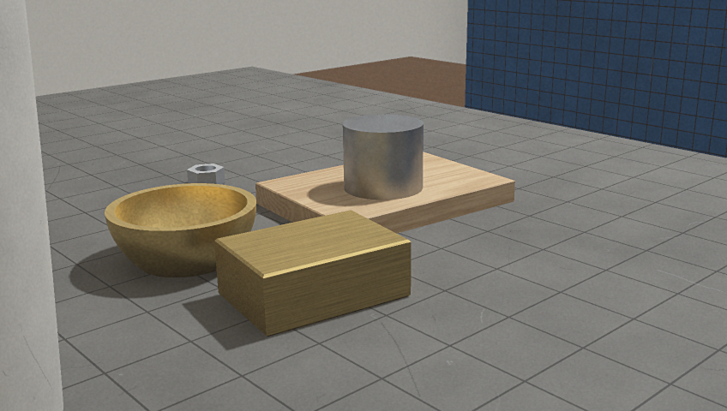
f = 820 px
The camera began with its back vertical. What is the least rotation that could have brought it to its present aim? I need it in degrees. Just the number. 19
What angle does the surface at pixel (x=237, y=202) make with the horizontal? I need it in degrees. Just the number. 80
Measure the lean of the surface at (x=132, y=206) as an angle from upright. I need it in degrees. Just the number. 9
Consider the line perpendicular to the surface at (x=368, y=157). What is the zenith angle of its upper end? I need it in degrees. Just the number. 90
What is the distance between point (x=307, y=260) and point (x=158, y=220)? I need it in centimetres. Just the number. 9.9
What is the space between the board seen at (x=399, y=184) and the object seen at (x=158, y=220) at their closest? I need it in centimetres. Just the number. 2.8
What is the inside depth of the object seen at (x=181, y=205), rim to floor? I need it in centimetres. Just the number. 1.9
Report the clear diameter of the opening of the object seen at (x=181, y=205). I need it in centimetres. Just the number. 5.0
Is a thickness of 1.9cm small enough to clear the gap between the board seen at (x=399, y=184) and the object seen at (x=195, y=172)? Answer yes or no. Yes.
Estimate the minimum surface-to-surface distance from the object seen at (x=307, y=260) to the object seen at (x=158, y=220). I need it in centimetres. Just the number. 1.0
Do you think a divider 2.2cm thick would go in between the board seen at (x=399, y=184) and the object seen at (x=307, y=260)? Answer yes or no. No.
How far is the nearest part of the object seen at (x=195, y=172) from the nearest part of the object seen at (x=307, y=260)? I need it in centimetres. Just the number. 12.0
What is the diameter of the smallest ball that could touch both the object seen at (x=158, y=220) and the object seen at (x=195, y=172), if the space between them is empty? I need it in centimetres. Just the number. 6.5
